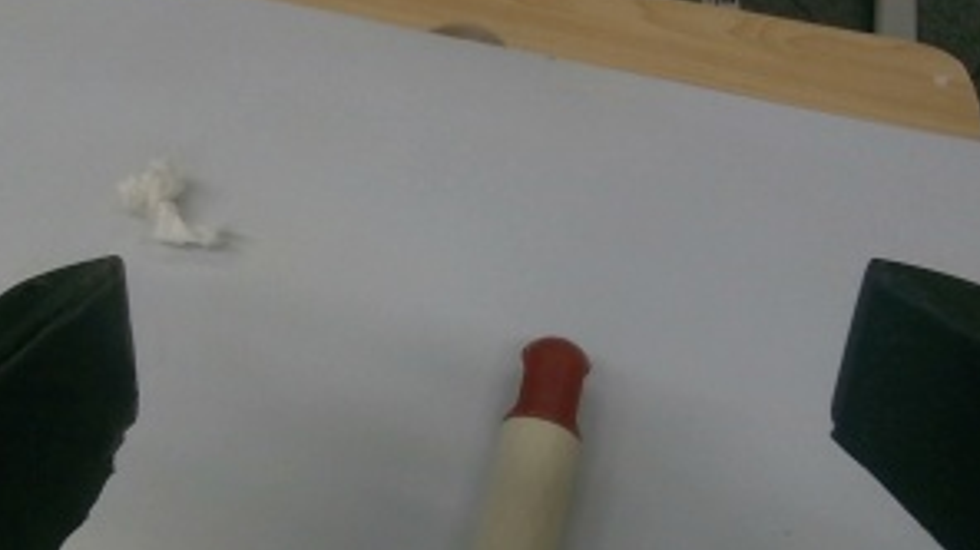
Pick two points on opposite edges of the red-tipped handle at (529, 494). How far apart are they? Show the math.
Actual span ≈ 2.2 cm
Endpoints: (492, 486), (569, 504)
Span in pixels = sqrt((569 - 492)^2 + (504 - 486)^2) = 79 px
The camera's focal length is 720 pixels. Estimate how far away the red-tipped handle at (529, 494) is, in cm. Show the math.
Depth = focal length * actual span / span in pixels = 720 * 2.2 / 79 = 20.1 cm
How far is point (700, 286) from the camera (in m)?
0.258
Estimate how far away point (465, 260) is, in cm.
26.6
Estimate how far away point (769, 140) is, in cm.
30.3
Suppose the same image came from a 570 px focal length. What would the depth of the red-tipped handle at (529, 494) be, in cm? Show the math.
Depth = focal length * actual span / span in pixels = 570 * 2.2 / 79 = 15.9 cm
